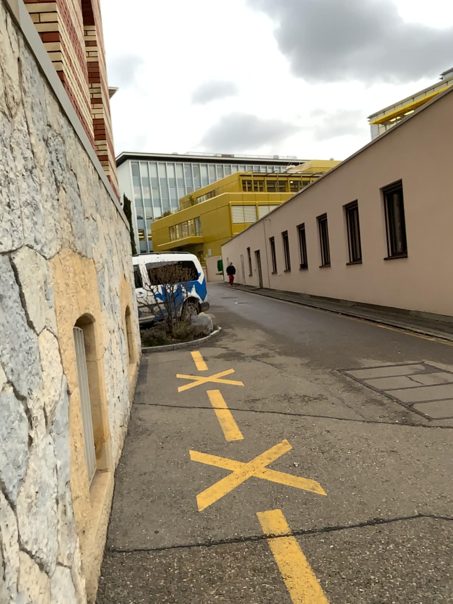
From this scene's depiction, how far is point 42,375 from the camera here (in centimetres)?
179

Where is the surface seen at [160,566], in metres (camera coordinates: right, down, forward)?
(-0.32, 1.32, 2.46)

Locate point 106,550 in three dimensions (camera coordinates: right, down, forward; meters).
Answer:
(-0.62, 1.31, 2.60)

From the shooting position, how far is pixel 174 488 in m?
3.29

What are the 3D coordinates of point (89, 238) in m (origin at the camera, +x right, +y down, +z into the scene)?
(-0.94, -0.40, 3.50)

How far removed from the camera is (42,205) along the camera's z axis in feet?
6.38

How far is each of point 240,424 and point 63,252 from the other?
2683 millimetres

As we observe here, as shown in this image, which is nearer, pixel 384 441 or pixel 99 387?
pixel 99 387

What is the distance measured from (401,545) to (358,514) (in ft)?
1.12

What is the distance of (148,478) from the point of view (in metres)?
3.44

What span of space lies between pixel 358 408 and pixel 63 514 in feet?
11.3

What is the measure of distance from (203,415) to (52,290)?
320cm

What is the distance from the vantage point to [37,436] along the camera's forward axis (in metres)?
1.65

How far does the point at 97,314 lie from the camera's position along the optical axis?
3.39 m

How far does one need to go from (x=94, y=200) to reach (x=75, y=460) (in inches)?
86.1

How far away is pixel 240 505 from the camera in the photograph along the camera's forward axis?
300 cm

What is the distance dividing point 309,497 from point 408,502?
0.57 meters

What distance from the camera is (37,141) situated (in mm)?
1939

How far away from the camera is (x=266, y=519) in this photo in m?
2.77
